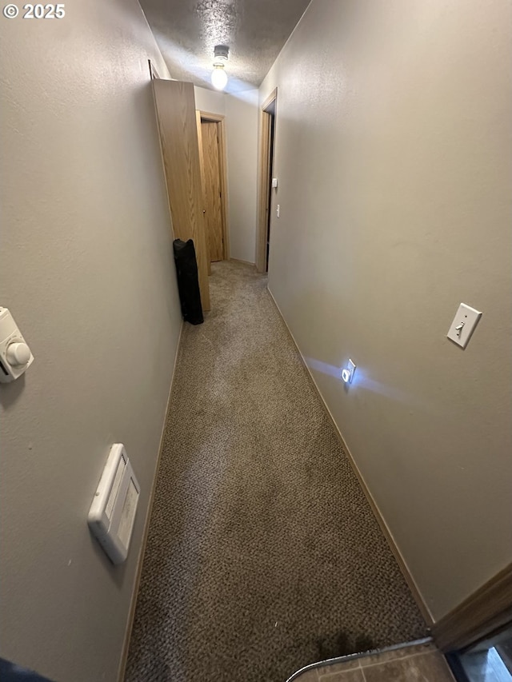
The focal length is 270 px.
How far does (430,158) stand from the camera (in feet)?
2.79

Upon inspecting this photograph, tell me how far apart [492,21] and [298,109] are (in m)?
1.67

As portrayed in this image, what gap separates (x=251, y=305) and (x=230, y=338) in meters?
0.77

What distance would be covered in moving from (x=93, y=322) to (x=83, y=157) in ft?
1.69

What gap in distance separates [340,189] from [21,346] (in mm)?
1543

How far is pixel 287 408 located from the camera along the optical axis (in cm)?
186

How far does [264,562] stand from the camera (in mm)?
1110

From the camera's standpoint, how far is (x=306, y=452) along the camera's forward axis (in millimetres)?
1563

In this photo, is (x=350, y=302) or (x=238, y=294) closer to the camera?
(x=350, y=302)

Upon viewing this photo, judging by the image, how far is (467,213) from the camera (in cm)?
75

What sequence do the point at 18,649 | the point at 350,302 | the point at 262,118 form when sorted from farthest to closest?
the point at 262,118 → the point at 350,302 → the point at 18,649

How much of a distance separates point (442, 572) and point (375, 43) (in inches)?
78.1

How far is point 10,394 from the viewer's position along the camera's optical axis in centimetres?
49

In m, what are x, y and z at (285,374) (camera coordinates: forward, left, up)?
(2.16, -0.24, -0.27)

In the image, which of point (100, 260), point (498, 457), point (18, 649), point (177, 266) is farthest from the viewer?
point (177, 266)

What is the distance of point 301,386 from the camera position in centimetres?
204

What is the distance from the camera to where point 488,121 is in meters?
0.67

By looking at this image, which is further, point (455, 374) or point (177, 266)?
point (177, 266)

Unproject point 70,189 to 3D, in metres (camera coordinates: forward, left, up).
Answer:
(0.74, 0.52, 0.42)

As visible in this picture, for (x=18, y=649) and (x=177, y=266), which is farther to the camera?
(x=177, y=266)

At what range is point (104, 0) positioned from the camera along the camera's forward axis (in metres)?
1.07

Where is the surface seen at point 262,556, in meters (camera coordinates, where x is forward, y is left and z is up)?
(1.13, -0.03, -0.91)

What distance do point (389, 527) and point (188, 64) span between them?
4251 mm
